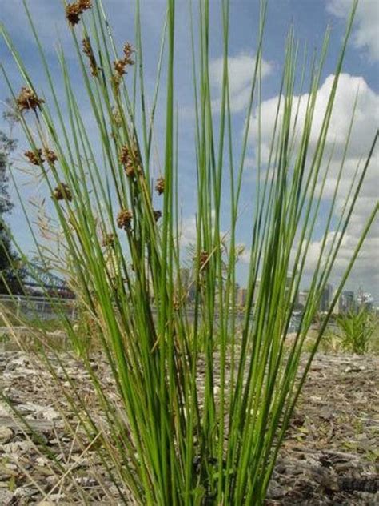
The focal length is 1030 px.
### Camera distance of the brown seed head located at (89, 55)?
About 1388 millimetres.

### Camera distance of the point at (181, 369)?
About 1417 millimetres.

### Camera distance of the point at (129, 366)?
About 1385 millimetres.

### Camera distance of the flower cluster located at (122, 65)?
About 1406 millimetres.

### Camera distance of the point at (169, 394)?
About 1332 millimetres.

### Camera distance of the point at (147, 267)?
About 1396 millimetres.

